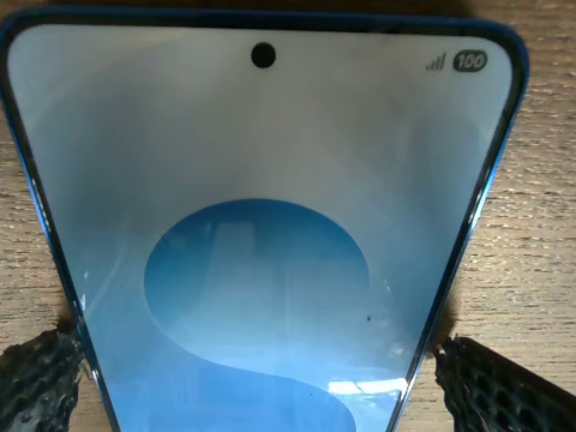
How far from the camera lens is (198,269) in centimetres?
7.2

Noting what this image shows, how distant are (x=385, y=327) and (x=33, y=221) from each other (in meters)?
0.076

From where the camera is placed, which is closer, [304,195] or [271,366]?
[304,195]

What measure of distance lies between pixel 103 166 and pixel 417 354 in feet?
0.250

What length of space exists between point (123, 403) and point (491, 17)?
4.36 inches

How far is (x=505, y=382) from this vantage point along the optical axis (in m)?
0.075

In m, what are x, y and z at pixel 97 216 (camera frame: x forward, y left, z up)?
(0.065, 0.032, 0.000)

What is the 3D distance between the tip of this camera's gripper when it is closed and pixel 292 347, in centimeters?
1.4

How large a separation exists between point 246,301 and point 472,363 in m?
0.050

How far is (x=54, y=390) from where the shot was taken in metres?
0.076

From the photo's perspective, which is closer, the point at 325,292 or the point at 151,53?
the point at 151,53

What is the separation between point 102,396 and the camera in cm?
9.2

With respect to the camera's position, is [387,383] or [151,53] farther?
[387,383]

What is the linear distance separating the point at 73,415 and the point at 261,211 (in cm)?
9.4

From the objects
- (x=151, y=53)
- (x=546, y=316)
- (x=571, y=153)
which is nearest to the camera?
(x=151, y=53)

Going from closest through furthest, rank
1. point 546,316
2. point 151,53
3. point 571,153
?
1. point 151,53
2. point 571,153
3. point 546,316

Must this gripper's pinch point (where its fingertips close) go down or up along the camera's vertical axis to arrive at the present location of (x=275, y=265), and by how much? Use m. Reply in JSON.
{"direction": "up", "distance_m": 0.025}

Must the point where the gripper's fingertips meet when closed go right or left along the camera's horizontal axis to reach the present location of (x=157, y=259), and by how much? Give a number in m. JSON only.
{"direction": "left", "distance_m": 0.018}

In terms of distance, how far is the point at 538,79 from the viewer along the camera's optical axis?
68 millimetres

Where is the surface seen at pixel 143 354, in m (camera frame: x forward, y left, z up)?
(0.084, 0.032, -0.031)

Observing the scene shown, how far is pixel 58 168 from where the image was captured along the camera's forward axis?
6.0cm

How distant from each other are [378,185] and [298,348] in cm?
4.1

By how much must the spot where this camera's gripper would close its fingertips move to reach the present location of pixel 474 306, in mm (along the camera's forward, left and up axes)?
(1, -51, 12)

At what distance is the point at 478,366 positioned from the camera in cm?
8.2

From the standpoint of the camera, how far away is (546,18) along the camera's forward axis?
0.207 ft

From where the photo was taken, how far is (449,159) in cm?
6.3

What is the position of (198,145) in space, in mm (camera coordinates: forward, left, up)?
(59, 14, 11)
